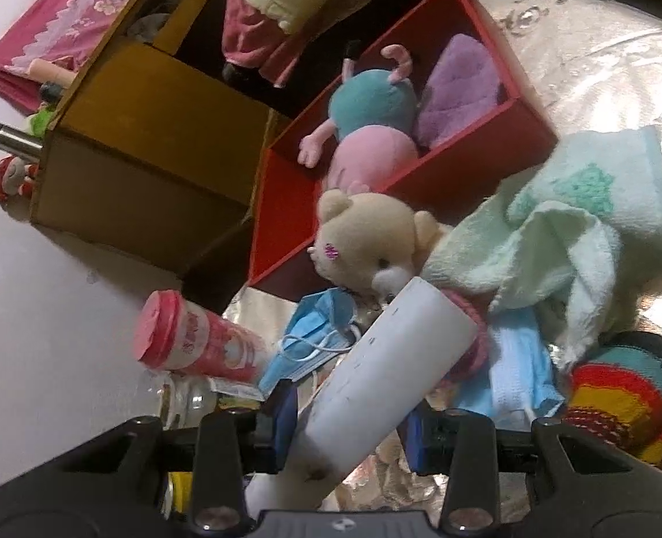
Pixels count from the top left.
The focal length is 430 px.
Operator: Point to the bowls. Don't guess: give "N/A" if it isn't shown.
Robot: N/A
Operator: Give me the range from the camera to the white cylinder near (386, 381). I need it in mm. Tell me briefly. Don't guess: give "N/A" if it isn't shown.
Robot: 110 millimeters from the camera.
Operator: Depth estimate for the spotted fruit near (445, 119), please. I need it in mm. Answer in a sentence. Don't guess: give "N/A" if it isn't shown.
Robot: N/A
